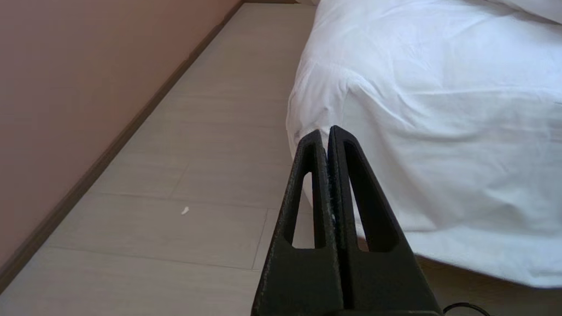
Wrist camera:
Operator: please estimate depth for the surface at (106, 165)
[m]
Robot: 1.174 metres
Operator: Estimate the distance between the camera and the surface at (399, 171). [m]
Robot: 0.459 metres
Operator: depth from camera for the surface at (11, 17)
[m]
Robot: 0.836 metres
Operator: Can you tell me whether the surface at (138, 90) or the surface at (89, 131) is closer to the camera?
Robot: The surface at (89, 131)
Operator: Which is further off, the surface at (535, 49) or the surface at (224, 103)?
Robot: The surface at (224, 103)
